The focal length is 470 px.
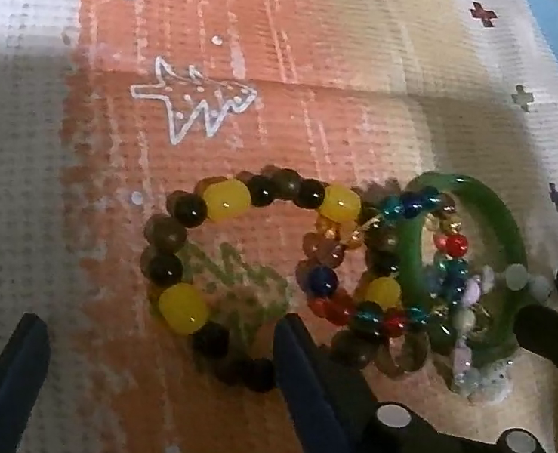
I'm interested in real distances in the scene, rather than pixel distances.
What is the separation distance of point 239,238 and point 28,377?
0.073 metres

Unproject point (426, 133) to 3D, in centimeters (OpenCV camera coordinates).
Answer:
(6.5, -3.8, 19.0)

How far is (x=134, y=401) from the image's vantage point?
0.366 ft

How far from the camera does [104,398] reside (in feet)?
0.356

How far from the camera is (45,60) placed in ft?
0.424

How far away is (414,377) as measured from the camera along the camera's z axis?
15.0 cm

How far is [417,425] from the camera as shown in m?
0.081

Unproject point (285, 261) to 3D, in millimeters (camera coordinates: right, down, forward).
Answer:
(2, 11, 143)

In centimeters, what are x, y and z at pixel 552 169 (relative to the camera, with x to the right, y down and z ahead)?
(15.5, -2.9, 22.5)

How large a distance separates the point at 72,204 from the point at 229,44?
8.5 cm

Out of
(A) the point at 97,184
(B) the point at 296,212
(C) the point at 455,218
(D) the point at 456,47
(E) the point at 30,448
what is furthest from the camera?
(D) the point at 456,47

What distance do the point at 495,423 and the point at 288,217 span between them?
0.119 m

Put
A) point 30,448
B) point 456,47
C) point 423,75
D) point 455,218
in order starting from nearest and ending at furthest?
point 30,448 < point 455,218 < point 423,75 < point 456,47

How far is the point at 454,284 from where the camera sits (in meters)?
0.166

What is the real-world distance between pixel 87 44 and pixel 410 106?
132 mm

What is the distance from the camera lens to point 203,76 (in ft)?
0.506

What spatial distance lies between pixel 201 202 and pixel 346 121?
0.070 m

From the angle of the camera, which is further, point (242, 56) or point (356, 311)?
point (242, 56)

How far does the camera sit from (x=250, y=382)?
12.5 centimetres

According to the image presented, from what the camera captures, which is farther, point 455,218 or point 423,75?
point 423,75

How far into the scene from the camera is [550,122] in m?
0.238

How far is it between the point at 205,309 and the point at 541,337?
5.04 inches

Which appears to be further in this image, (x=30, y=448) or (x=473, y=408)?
(x=473, y=408)
